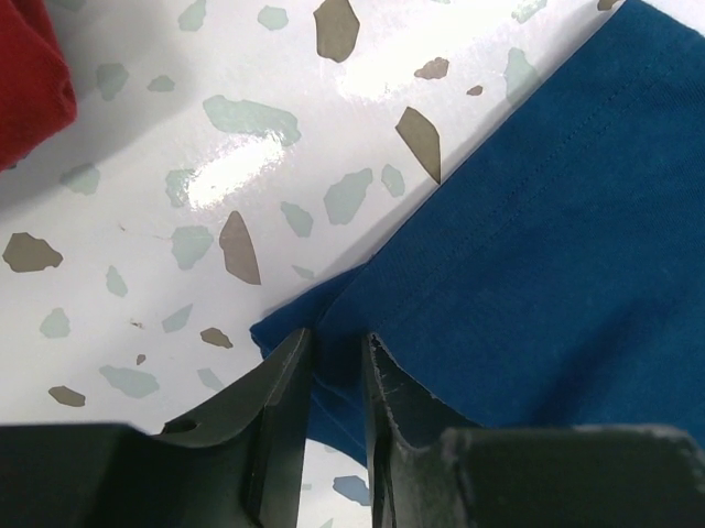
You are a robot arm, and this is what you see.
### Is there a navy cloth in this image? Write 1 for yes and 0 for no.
1

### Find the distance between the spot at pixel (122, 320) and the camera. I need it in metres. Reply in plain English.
From the viewpoint of this photo, the spot at pixel (122, 320) is 0.160 metres away.

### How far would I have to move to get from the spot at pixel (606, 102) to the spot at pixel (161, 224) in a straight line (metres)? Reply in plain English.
Straight-line distance, the spot at pixel (606, 102) to the spot at pixel (161, 224): 0.153 metres.

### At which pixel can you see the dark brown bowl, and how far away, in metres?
No dark brown bowl in view, so I can't say.

